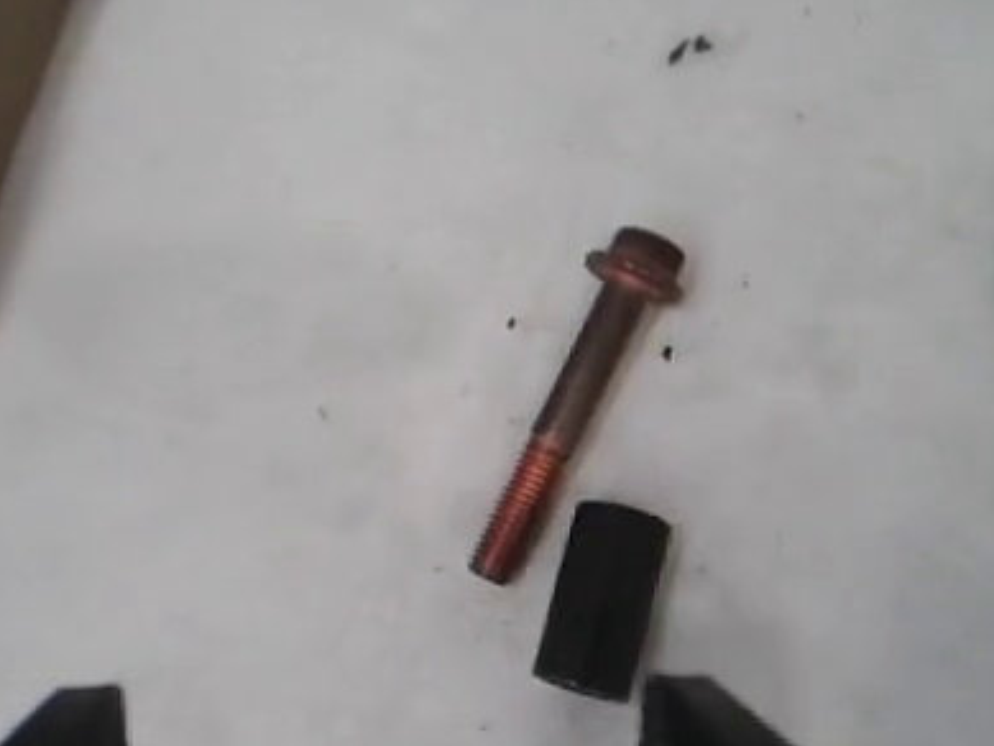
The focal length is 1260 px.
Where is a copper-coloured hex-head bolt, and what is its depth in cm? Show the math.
Position in the image: (637, 269)
Opposite edges: (494, 514), (659, 235)
Size in pixels = sqrt((659 - 494)^2 + (514 - 235)^2) = 324 px
Real size: about 6.4 cm
Distance from the camera = focal length * real size / size in pixels = 1260 * 6.4 / 324 = 24.9 cm
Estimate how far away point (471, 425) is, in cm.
26.3
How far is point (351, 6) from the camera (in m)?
0.300
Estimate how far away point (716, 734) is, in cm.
10.1
